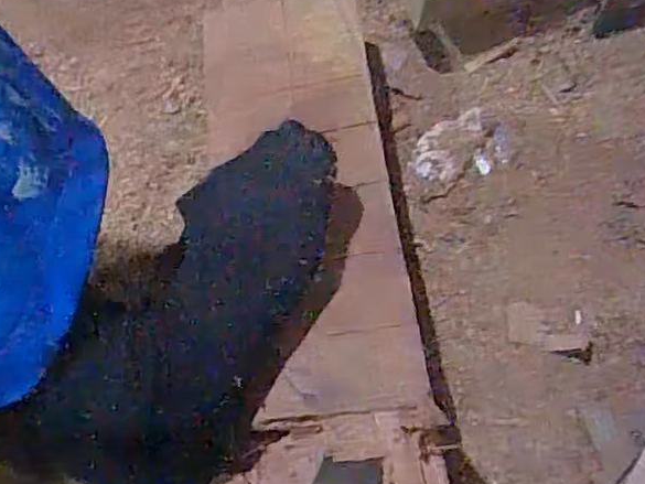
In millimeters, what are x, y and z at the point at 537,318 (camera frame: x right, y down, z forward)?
(149, 53, 474)

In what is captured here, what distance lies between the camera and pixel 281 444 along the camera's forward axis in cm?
39.9

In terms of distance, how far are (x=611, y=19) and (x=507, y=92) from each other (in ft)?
0.394

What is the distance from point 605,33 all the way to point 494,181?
0.653 ft

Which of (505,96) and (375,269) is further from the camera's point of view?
(505,96)

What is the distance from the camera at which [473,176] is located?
515 millimetres

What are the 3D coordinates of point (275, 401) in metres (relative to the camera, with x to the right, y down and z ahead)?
(-0.027, 0.092, 0.393)

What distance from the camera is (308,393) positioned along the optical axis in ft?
1.291

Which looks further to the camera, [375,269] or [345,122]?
[345,122]

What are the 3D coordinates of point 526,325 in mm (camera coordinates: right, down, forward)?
(140, 58, 471)

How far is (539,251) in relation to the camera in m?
0.496

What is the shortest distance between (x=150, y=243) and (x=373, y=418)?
0.676ft

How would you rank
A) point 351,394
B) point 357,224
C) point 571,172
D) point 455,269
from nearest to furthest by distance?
1. point 351,394
2. point 357,224
3. point 455,269
4. point 571,172

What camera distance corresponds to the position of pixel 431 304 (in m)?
0.477

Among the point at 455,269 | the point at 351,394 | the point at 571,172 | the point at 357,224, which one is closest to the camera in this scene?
the point at 351,394

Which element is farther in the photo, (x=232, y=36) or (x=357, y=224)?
(x=232, y=36)

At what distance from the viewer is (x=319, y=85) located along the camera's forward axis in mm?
498

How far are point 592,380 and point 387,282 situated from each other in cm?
16.0

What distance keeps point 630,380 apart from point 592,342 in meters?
0.033

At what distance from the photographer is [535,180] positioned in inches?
20.92

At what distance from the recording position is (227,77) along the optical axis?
53.7 centimetres

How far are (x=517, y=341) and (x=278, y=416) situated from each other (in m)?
0.178

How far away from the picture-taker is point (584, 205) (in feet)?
1.741
